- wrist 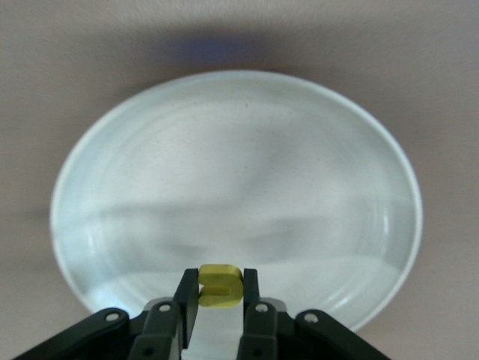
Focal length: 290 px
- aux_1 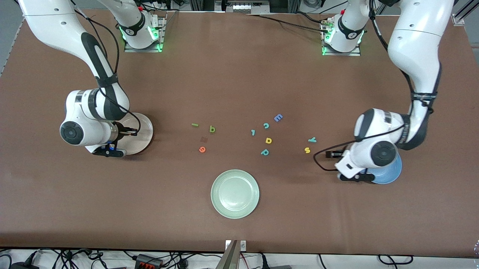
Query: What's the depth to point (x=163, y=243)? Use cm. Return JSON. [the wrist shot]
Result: {"value_cm": 18.2}
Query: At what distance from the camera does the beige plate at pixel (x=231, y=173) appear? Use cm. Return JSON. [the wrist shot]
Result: {"value_cm": 16.1}
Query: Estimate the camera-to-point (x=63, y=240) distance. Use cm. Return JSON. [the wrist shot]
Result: {"value_cm": 15.4}
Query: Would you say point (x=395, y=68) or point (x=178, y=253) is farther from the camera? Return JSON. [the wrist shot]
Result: {"value": "point (x=178, y=253)"}
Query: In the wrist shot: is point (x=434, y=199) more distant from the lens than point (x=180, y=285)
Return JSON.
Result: {"value": true}
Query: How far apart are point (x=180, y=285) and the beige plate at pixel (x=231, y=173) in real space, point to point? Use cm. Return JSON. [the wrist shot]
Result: {"value_cm": 6.4}
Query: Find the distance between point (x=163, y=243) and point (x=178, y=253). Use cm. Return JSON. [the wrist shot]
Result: {"value_cm": 1.2}
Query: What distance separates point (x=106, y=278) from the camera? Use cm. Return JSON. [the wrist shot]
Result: {"value_cm": 17.9}
